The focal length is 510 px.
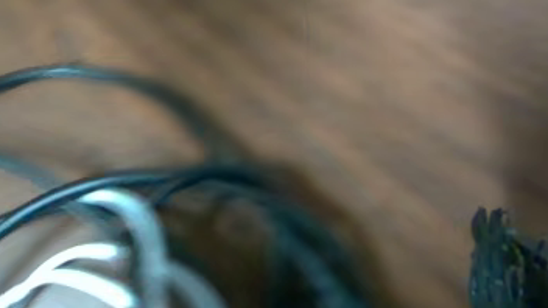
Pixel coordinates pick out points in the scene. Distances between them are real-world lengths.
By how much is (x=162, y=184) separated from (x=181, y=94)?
3.2 cm

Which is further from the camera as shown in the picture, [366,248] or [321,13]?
[321,13]

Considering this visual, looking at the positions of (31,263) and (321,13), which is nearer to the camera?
(31,263)

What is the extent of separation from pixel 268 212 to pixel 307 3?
3.00 inches

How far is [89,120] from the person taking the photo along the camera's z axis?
0.17m

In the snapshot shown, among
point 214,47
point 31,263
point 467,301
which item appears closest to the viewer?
point 467,301

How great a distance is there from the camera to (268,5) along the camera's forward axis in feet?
0.59

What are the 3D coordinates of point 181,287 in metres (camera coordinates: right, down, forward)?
(-0.028, 0.039, 0.152)

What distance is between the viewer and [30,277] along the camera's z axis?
15.1cm

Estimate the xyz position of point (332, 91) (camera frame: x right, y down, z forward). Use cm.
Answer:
(1.9, -2.1, 17.1)

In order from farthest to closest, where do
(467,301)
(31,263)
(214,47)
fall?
1. (214,47)
2. (31,263)
3. (467,301)

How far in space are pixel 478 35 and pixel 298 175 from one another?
7.8 centimetres

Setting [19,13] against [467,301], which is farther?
[19,13]

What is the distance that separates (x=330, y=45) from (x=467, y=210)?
2.64 inches

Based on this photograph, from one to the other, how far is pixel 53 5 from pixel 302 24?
9.5 centimetres

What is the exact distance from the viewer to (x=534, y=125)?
0.17 metres

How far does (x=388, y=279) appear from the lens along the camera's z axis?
154 millimetres

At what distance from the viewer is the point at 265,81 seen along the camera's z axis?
0.17 meters

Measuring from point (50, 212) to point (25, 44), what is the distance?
0.07m

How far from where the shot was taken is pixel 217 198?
160mm

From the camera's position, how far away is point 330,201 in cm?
16.1

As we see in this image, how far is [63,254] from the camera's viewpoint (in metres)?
0.15

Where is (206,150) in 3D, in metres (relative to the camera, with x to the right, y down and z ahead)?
(-0.022, -0.001, 0.165)
